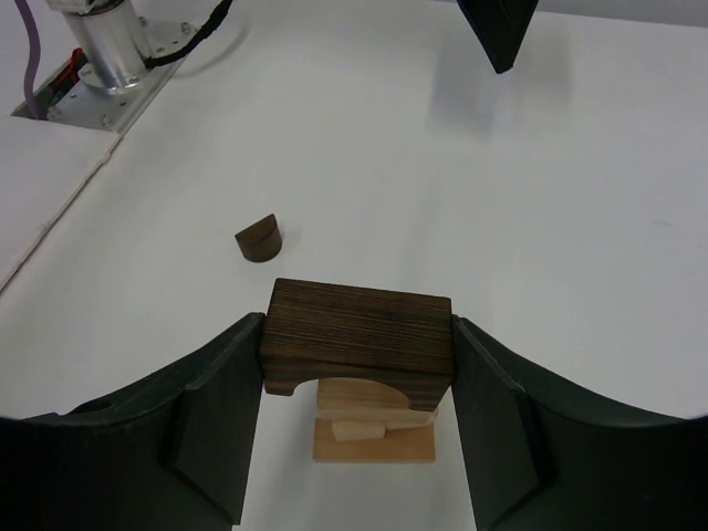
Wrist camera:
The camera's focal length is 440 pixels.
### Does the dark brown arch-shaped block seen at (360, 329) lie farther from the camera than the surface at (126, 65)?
No.

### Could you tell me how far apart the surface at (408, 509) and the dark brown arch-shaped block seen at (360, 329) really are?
6.8 inches.

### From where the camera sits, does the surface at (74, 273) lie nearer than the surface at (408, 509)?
No.

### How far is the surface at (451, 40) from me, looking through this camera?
20.6 inches.

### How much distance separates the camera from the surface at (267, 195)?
15.4 inches.

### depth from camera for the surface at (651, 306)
12.7 inches.

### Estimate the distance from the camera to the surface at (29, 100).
16.4 inches.

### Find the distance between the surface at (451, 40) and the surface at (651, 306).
15.0 inches.

